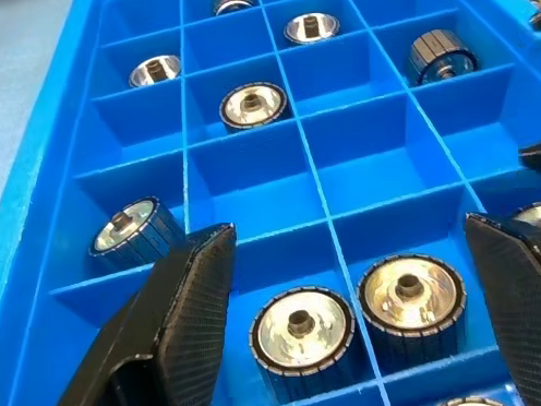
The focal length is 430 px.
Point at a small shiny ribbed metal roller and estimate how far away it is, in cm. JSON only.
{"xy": [437, 56], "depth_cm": 22.3}
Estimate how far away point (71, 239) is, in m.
0.175
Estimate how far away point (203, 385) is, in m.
0.079
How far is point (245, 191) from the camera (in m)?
0.218
